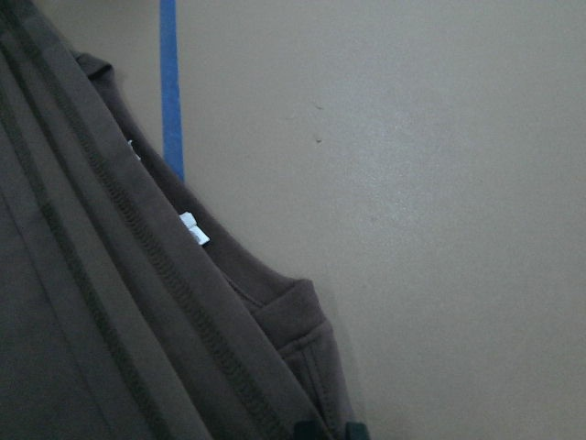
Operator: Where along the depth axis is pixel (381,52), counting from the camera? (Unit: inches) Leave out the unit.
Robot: 9.5
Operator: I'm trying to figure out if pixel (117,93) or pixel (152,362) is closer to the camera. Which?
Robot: pixel (152,362)
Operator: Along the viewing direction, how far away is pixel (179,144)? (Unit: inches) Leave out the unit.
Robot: 8.7
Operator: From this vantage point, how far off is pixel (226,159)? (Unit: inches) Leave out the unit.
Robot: 8.4
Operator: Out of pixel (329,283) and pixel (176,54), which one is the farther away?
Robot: pixel (176,54)
